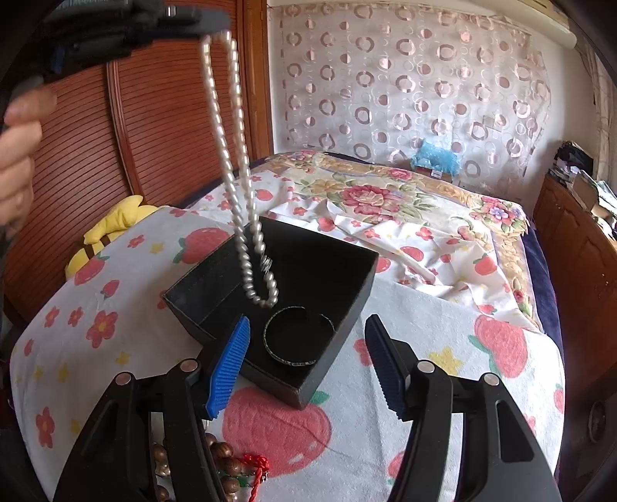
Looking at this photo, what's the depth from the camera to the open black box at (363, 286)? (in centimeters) Approx. 16.3cm.
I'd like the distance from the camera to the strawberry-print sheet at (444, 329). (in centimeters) Approx. 19.2cm.
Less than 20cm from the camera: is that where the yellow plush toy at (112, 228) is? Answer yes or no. No.
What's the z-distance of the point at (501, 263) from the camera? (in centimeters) Approx. 64.0cm.
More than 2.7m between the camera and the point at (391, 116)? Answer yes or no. No.
